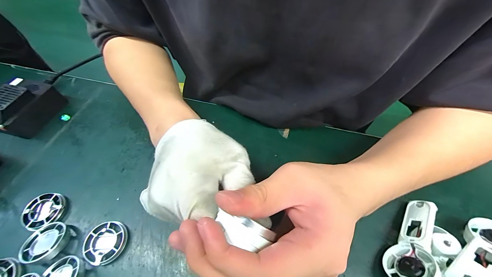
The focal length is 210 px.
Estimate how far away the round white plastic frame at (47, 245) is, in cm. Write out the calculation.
Endpoints: (22, 263), (65, 224)
Real size ≈ 5.6 cm
Apparent size = √((65 − 22)² + (263 − 224)²) = 58 px
Distance from the camera = focal length × real size ÷ apparent size = 210 × 5.6 ÷ 58 = 20.3 cm
